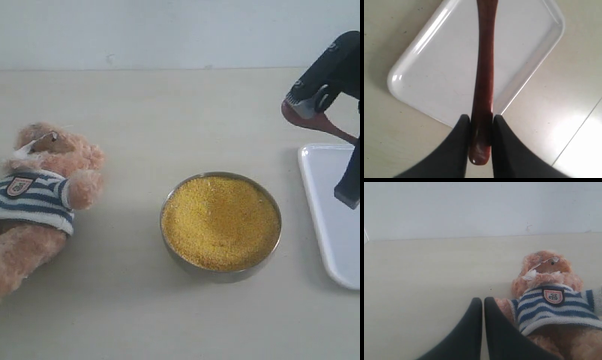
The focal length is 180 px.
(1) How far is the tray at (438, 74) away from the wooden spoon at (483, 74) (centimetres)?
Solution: 16.9
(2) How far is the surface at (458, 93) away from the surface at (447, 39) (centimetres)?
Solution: 8.7
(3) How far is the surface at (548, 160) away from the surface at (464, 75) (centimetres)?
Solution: 34.3
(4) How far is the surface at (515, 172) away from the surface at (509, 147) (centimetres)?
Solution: 1.9
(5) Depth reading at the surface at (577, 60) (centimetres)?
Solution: 39.1
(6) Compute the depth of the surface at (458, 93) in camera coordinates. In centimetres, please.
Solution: 29.1
